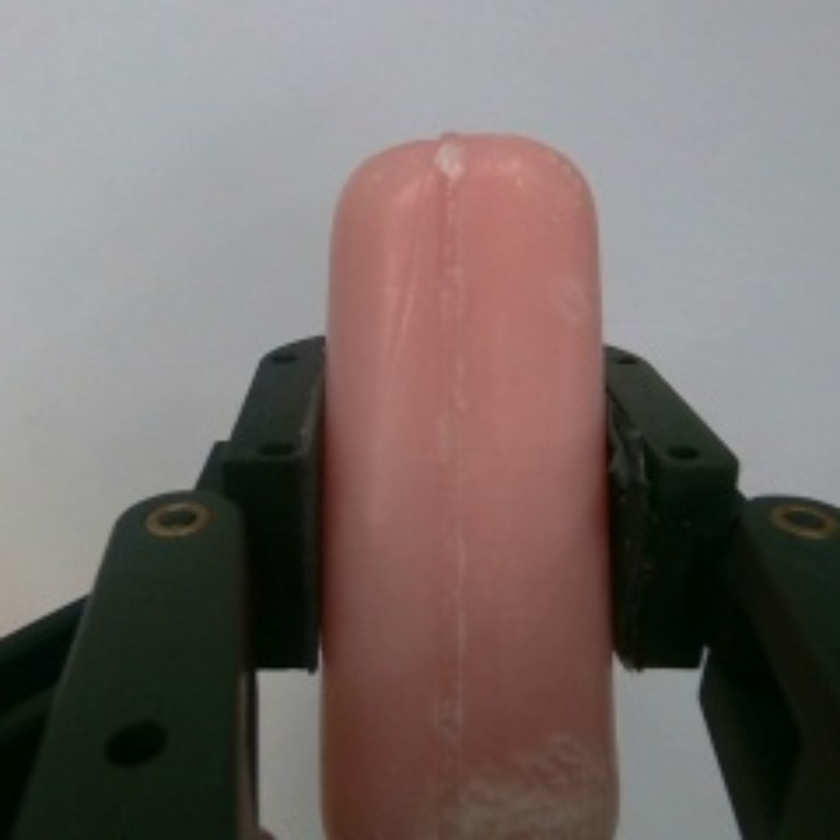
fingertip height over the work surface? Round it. 10 cm
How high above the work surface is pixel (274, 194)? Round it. 0 cm
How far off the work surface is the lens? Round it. 20 cm
